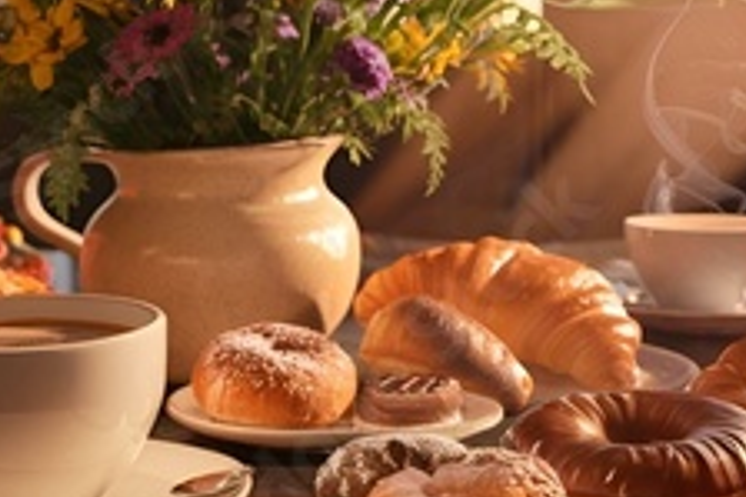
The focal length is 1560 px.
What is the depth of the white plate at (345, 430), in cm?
93.1
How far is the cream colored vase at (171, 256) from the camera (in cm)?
110.2
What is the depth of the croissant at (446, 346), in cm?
103.2
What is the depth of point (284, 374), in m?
0.931
